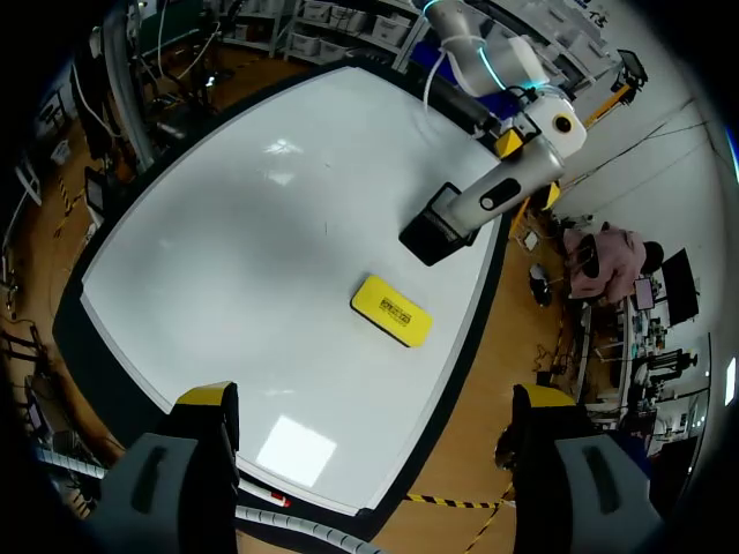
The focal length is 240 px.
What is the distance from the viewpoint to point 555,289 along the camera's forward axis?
1.777 m

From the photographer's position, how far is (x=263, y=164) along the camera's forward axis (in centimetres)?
33.8

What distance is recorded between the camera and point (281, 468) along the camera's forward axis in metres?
0.226

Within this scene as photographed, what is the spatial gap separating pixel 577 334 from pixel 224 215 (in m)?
2.685

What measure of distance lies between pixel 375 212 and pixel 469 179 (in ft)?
0.914

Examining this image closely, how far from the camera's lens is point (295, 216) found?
1.091 feet

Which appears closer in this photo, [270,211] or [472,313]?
[270,211]

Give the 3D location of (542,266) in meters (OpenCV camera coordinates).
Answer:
(1.450, -0.145, 1.761)

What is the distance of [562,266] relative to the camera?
6.398 feet

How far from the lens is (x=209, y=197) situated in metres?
0.292

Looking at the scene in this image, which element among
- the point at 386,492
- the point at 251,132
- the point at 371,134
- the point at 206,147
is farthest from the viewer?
the point at 371,134

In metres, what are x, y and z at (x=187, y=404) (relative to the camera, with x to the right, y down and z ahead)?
(-0.070, 0.045, 0.062)

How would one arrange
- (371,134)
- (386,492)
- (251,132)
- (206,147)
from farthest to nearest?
(371,134)
(251,132)
(206,147)
(386,492)

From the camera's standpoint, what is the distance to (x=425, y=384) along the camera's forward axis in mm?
326

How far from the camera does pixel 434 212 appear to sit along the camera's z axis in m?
0.295

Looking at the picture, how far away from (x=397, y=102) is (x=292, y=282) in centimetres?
54.5

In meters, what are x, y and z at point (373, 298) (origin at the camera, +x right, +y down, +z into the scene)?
(-0.003, 0.020, 0.310)

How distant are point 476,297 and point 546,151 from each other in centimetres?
28.1

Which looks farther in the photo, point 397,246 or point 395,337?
point 397,246

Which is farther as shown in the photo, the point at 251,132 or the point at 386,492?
the point at 251,132

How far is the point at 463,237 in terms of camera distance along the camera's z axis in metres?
0.294

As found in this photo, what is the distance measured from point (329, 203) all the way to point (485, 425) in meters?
1.496

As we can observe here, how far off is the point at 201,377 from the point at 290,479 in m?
0.173
